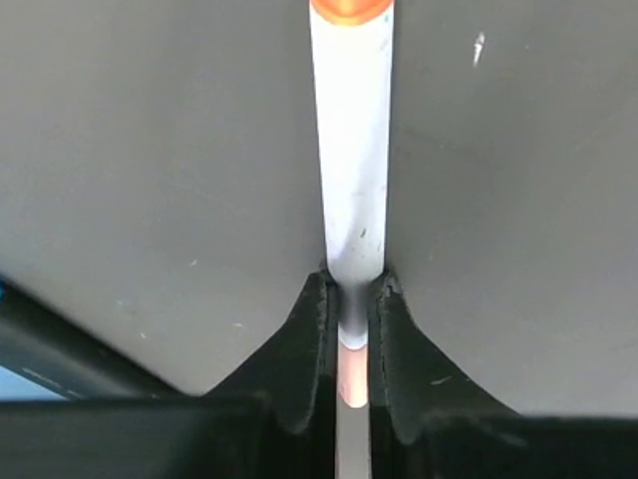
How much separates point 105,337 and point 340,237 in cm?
10.3

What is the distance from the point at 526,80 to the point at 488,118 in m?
0.010

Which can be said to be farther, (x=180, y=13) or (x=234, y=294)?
(x=234, y=294)

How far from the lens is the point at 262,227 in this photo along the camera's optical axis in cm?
14.4

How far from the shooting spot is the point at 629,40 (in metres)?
0.094

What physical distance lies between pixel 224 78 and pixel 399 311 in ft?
0.179

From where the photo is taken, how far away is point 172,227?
151 millimetres

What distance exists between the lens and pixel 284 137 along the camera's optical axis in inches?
4.85

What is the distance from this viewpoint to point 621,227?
12.2cm

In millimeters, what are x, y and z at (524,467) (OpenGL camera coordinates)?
(11, -12, -32)

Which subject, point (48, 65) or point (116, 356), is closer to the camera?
point (48, 65)

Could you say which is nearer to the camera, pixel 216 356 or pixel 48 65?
pixel 48 65

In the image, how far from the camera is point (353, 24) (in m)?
0.092

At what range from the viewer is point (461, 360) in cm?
16.7

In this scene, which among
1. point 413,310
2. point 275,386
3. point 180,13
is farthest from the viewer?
point 413,310

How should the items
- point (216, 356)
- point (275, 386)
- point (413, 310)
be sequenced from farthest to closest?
1. point (216, 356)
2. point (413, 310)
3. point (275, 386)

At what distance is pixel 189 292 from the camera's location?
0.170 metres

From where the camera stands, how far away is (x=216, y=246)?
6.02 inches

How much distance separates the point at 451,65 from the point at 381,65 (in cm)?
1.3

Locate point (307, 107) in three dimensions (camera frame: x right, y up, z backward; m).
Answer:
(-0.002, 0.025, -0.117)

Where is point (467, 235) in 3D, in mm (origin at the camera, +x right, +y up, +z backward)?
(32, 1, -132)

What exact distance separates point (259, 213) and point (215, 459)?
109mm

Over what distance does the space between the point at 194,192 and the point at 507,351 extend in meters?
0.088
